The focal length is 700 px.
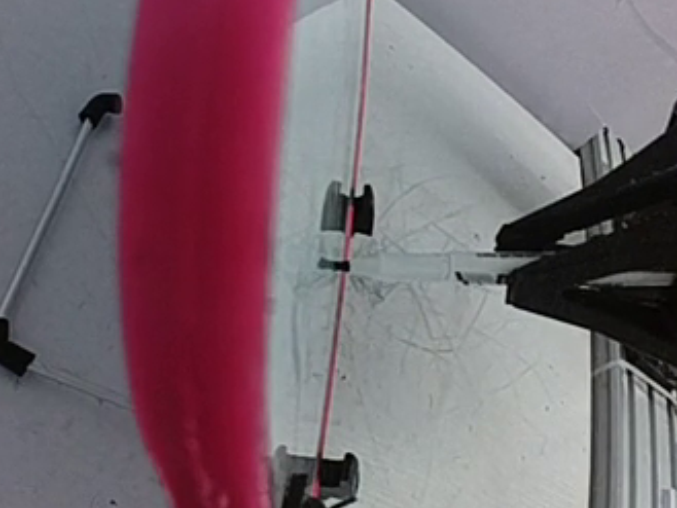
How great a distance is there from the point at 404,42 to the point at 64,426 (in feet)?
1.455

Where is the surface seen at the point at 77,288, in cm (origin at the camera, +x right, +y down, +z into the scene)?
(-11.2, 1.7, 28.8)

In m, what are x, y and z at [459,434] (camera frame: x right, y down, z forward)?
(0.070, 0.103, 0.388)

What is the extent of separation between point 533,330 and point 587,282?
0.294 meters

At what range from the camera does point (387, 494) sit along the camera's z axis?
0.336 metres

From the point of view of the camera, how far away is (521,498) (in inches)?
15.46

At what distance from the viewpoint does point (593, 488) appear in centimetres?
44.2

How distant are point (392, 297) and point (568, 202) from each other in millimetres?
214

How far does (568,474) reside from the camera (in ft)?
1.413

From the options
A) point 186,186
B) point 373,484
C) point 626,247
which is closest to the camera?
point 186,186

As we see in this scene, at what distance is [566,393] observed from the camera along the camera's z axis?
472mm

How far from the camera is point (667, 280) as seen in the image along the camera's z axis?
0.204 metres

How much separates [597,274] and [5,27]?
12.27 inches

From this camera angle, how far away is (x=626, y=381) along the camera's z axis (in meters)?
0.508

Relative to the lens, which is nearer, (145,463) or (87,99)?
(145,463)

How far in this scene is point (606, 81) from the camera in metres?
0.663

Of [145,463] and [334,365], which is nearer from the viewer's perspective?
[145,463]

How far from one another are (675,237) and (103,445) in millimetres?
219

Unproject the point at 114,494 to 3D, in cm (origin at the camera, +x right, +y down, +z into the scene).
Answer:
(-8.5, 9.6, 25.5)

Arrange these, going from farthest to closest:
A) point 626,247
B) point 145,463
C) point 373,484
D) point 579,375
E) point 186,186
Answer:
1. point 579,375
2. point 373,484
3. point 145,463
4. point 626,247
5. point 186,186

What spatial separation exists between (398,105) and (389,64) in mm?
46

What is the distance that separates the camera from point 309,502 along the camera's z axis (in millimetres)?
93
